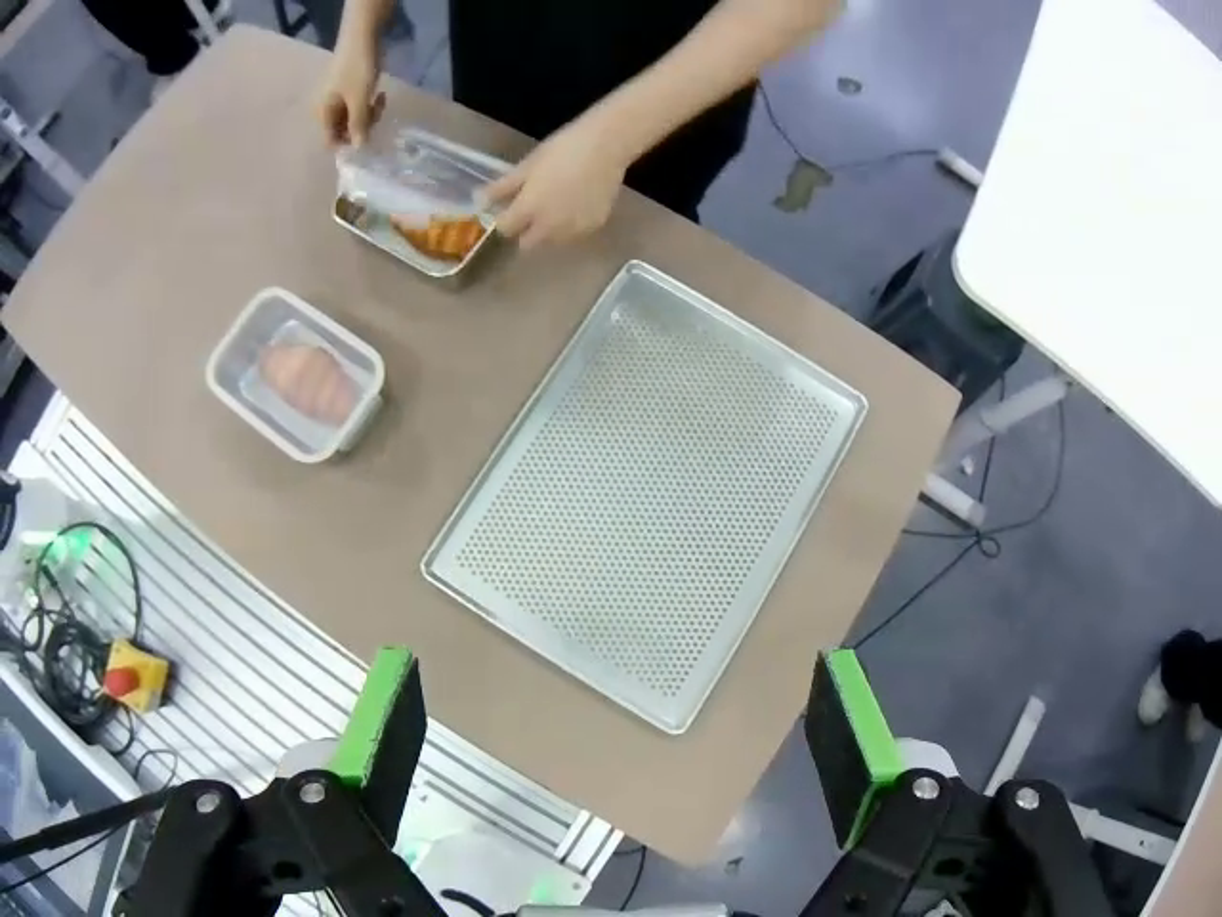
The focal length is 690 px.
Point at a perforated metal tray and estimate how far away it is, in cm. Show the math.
Position in the image: (625, 530)
Opposite edges: (546, 658), (752, 328)
Size in the image = sqrt((752 - 546)^2 + (658 - 328)^2) = 389 px
True size: about 40.9 cm
Depth = focal length * true size / size in the image = 690 * 40.9 / 389 = 72.5 cm
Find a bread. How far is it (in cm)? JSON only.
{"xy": [302, 373], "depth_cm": 66.3}
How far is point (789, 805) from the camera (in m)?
1.481
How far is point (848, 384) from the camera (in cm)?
71.2
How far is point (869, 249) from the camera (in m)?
1.759
